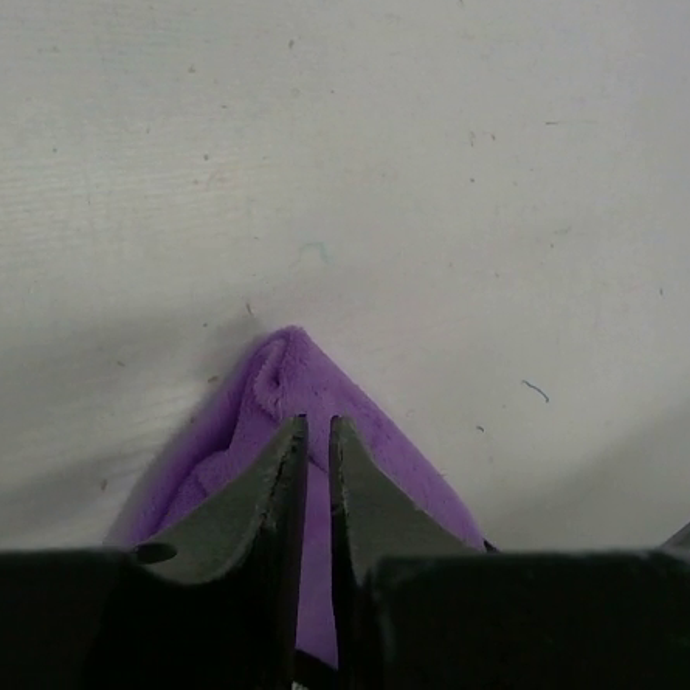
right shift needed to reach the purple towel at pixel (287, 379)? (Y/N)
N
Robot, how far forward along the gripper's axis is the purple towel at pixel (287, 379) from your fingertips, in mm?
Around 53 millimeters to go.
